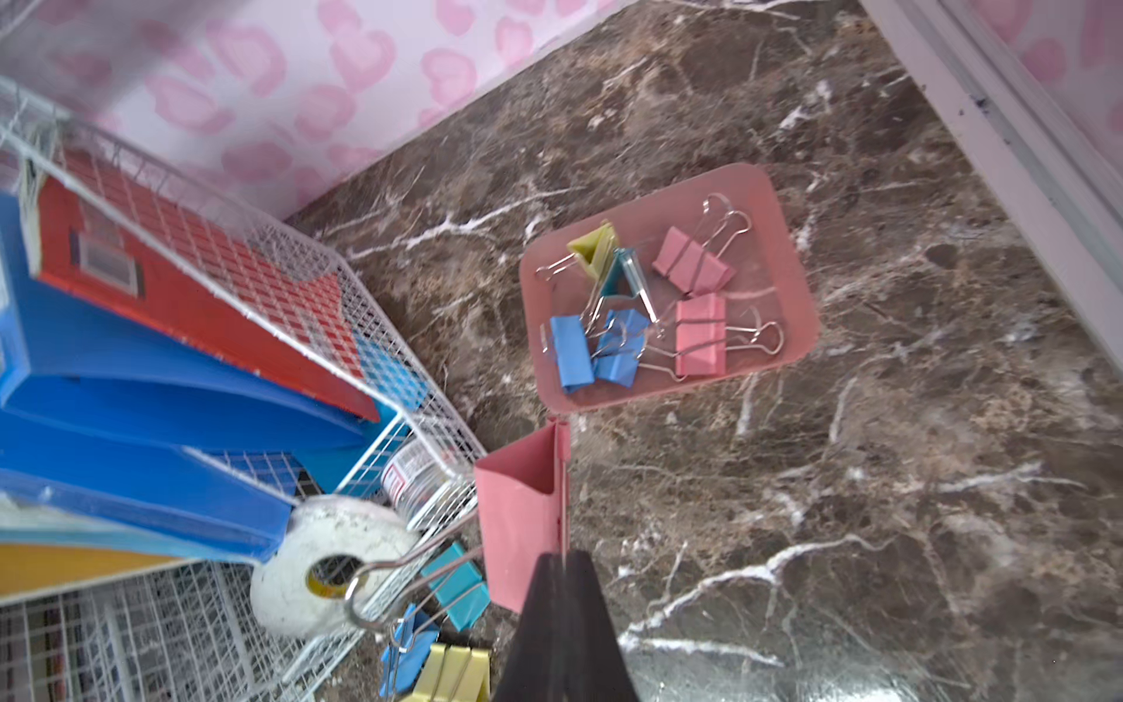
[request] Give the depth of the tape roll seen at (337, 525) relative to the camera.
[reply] Close to 276 mm.
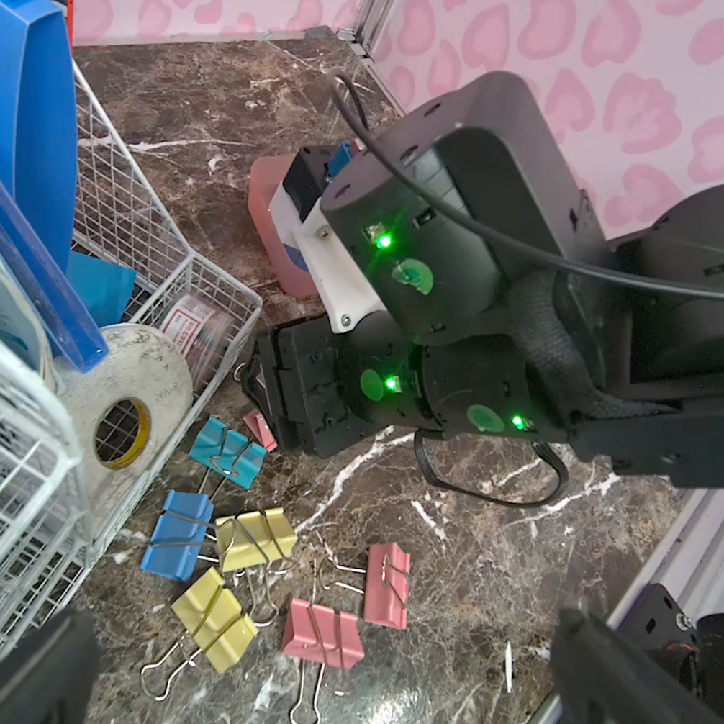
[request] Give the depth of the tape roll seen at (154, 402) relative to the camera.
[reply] Close to 303 mm.
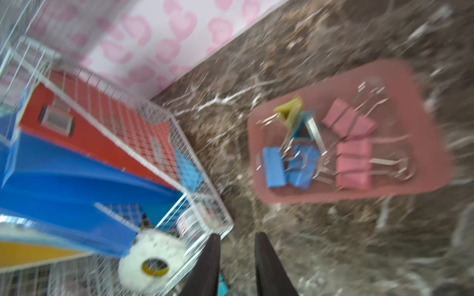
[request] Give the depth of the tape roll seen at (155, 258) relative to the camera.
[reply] Close to 271 mm.
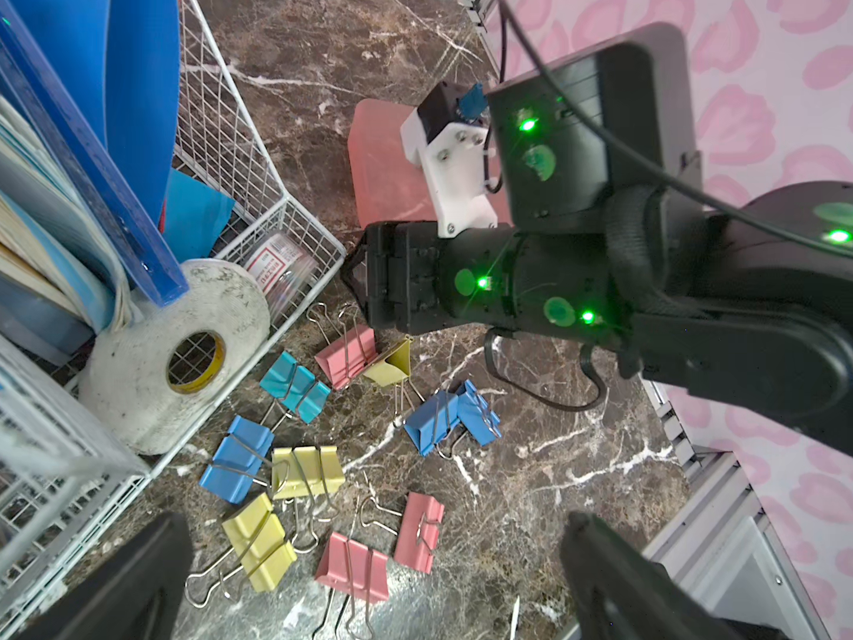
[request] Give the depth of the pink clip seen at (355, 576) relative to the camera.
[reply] Close to 292 mm.
